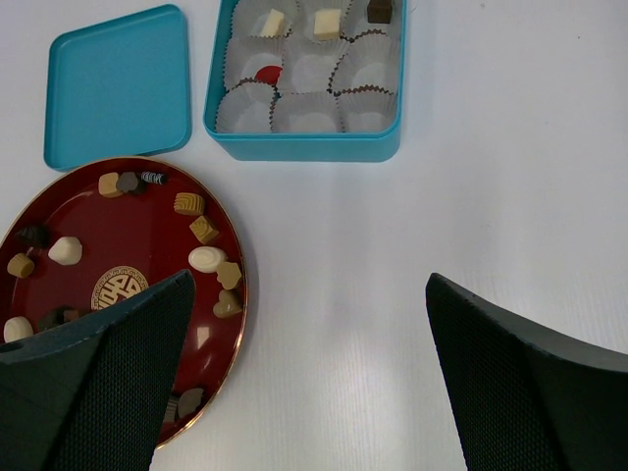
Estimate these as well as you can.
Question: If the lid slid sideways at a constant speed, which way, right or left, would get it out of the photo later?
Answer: right

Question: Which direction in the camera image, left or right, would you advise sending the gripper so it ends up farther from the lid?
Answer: right

